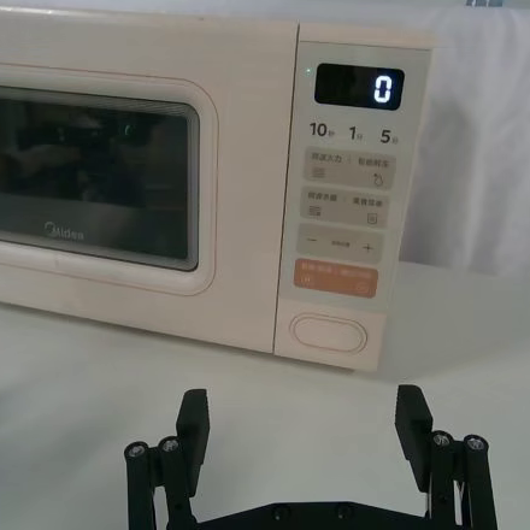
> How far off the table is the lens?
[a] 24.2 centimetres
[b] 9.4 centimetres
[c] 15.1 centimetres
[a]
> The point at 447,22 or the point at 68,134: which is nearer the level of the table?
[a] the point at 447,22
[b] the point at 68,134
[b]
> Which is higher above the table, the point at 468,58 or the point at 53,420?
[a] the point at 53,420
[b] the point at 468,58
[b]
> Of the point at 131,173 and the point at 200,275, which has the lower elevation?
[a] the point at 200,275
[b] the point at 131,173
[a]
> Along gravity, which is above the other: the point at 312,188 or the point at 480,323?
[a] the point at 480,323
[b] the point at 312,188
[b]
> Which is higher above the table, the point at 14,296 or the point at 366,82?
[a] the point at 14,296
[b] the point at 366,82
[b]
